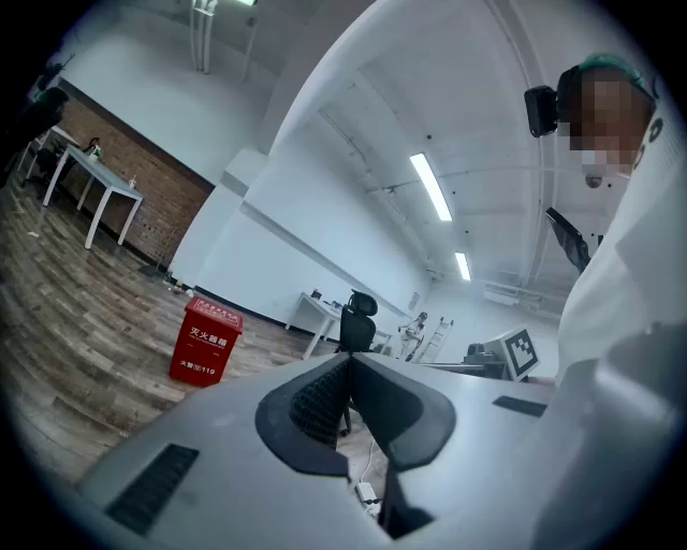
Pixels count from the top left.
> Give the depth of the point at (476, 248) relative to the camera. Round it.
10 feet
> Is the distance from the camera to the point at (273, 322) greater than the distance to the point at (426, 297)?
no
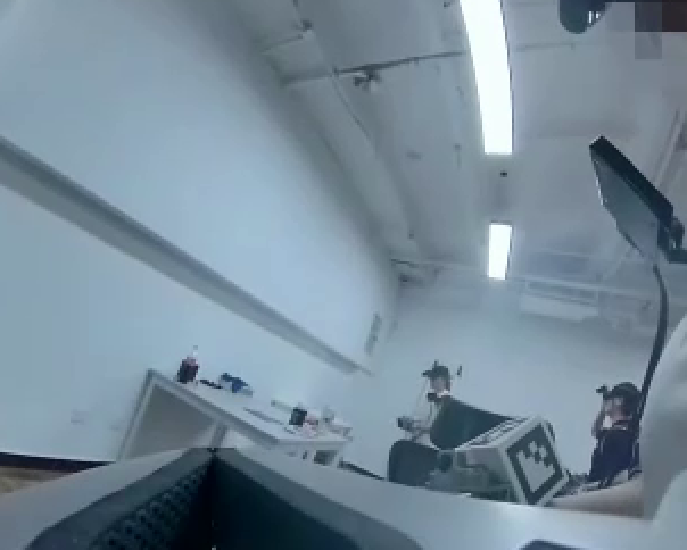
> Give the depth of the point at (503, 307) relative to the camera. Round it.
17 feet
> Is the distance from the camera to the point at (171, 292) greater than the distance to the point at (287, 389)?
no
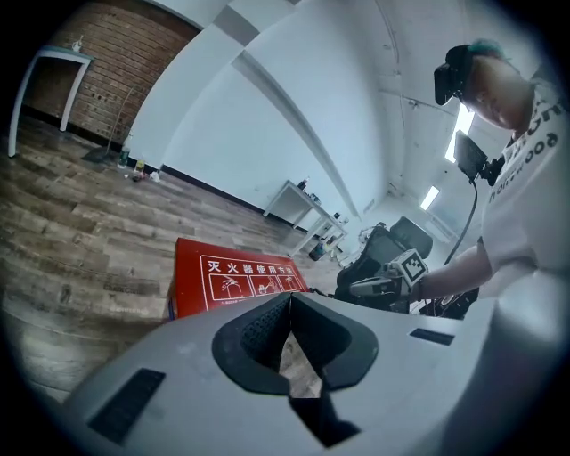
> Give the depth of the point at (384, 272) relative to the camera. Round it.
1 foot
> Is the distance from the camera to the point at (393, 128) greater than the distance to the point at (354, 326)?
yes
